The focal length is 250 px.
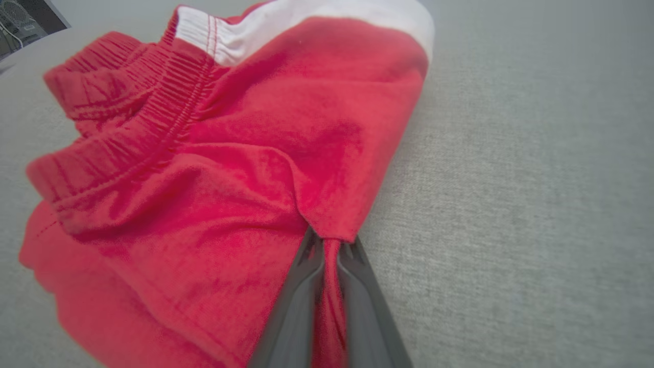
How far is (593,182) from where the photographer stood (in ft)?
0.323

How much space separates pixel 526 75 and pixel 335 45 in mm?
111

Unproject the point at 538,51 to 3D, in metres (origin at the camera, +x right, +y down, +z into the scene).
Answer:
(0.132, -0.096, 0.150)

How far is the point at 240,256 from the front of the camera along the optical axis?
10.2 cm

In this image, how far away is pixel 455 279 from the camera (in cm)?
8.8

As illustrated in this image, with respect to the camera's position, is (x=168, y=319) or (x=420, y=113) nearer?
(x=168, y=319)

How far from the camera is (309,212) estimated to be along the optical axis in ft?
0.321

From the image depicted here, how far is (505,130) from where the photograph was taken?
118 millimetres

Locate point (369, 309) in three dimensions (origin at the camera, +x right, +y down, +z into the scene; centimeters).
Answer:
(1.1, 2.6, 6.3)

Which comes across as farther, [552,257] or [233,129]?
[233,129]

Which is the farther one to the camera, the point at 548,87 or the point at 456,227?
the point at 548,87

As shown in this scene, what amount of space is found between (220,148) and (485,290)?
0.411ft

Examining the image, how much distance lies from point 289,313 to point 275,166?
7.0 cm

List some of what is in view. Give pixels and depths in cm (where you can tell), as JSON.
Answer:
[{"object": "gathered elastic waistband", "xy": [117, 147]}, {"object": "shorts", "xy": [230, 169], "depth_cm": 11.9}]

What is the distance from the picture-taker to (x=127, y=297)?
3.93 inches

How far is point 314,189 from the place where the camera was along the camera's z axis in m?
0.105

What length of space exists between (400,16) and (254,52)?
7.2 cm

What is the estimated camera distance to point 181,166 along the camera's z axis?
0.385ft
